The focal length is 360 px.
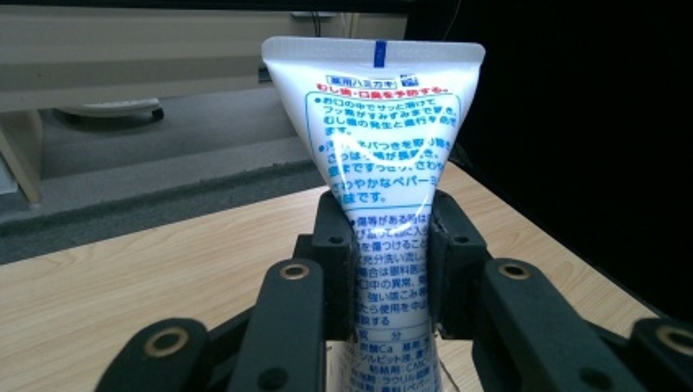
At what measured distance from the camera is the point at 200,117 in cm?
178.8

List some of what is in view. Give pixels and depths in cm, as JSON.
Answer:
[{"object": "tube", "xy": [385, 197], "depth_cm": 8.8}]

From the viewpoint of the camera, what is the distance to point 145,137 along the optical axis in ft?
5.167

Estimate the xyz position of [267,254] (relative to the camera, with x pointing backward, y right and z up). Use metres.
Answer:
(-0.367, -0.082, -0.060)

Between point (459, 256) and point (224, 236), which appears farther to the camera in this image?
point (224, 236)

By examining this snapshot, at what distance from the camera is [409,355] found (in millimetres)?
85

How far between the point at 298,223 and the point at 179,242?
127mm

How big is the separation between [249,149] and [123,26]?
666 millimetres

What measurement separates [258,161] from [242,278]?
1.265 m

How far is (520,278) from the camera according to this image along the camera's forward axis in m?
0.068

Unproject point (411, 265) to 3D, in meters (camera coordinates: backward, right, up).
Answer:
(-0.087, 0.016, -0.017)

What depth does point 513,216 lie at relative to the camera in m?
0.475

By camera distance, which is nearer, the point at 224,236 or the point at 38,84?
the point at 224,236

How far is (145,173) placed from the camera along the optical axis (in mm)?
1379

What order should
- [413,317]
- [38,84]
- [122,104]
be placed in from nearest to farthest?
[413,317]
[38,84]
[122,104]

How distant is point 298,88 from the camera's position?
0.308 feet

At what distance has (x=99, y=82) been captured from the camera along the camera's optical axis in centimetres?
111.1

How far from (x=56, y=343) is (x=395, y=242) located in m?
0.314
